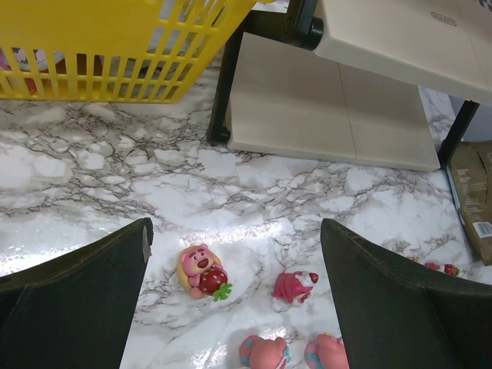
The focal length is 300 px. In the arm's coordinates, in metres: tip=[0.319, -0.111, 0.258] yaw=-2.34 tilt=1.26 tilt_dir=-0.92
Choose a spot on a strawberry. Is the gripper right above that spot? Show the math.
Strawberry: pixel (214, 284)
Going straight down, the gripper lands at: (156, 268)
Error right in the image: about 0.055 m
Error up in the image: about -0.019 m
Image right, in the arm's axes = (cos(yaw), sin(yaw)) = (cos(-2.34), sin(-2.34)) = (-0.696, -0.718)
Image up, in the arm's axes = (-sin(yaw), cos(yaw)) = (0.718, -0.696)
Move = error right * image right + error up * image up = 0.055 * (-0.696, -0.718) + (-0.019) * (0.718, -0.696) = (-0.052, -0.026) m
Target = tip + move = (0.319, -0.111) + (-0.052, -0.026) = (0.267, -0.137) m
Distance to move = sqrt((-0.052)^2 + (-0.026)^2) = 0.058 m
Lined up (within 0.02 m)? 0.058 >= 0.02, so no
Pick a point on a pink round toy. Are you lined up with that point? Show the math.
Pink round toy: pixel (258, 353)
Going straight down, the gripper lands at: (156, 268)
Error right in the image: about 0.115 m
Error up in the image: about -0.091 m
Image right, in the arm's axes = (cos(yaw), sin(yaw)) = (cos(-2.34), sin(-2.34)) = (-0.696, -0.718)
Image up, in the arm's axes = (-sin(yaw), cos(yaw)) = (0.718, -0.696)
Move = error right * image right + error up * image up = 0.115 * (-0.696, -0.718) + (-0.091) * (0.718, -0.696) = (-0.145, -0.019) m
Target = tip + move = (0.319, -0.111) + (-0.145, -0.019) = (0.174, -0.130) m
Distance to move = sqrt((-0.145)^2 + (-0.019)^2) = 0.146 m
Lined up (within 0.02 m)? 0.146 >= 0.02, so no
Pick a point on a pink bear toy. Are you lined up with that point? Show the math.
Pink bear toy: pixel (294, 286)
Going straight down, the gripper lands at: (156, 268)
Error right in the image: about 0.160 m
Error up in the image: about -0.019 m
Image right, in the arm's axes = (cos(yaw), sin(yaw)) = (cos(-2.34), sin(-2.34)) = (-0.696, -0.718)
Image up, in the arm's axes = (-sin(yaw), cos(yaw)) = (0.718, -0.696)
Move = error right * image right + error up * image up = 0.160 * (-0.696, -0.718) + (-0.019) * (0.718, -0.696) = (-0.125, -0.102) m
Target = tip + move = (0.319, -0.111) + (-0.125, -0.102) = (0.194, -0.213) m
Distance to move = sqrt((-0.125)^2 + (-0.102)^2) = 0.161 m
Lined up (within 0.02 m)? 0.161 >= 0.02, so no
